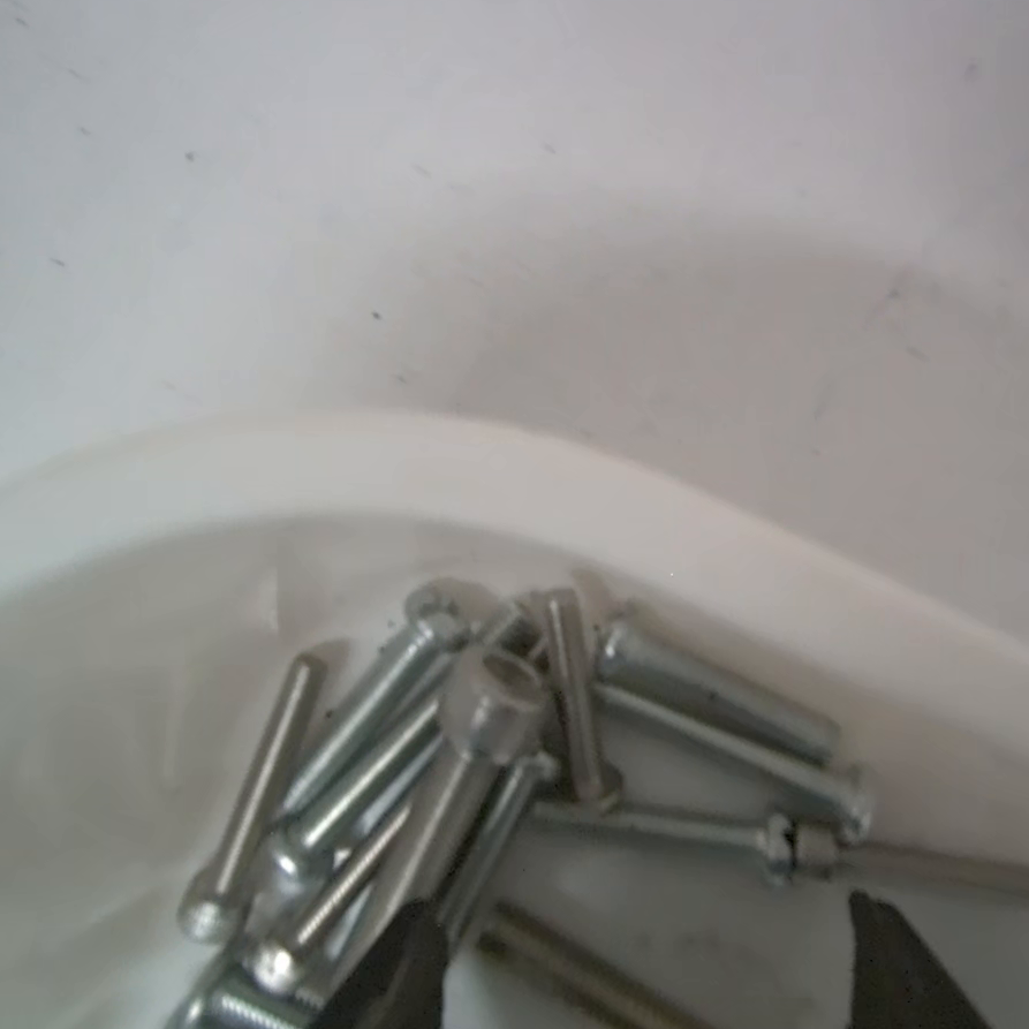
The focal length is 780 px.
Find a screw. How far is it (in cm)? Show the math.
Pixel: (645, 664)
Edges: (599, 636), (839, 736)
Apparent size = √((839 − 599)² + (736 − 636)²) = 260 px
True size ≈ 3.5 cm
Distance from the camera = focal length × true size / apparent size = 780 × 3.5 / 260 = 10.5 cm
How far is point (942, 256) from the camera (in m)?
0.11
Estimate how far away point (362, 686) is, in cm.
10.1
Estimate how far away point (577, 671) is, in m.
0.10
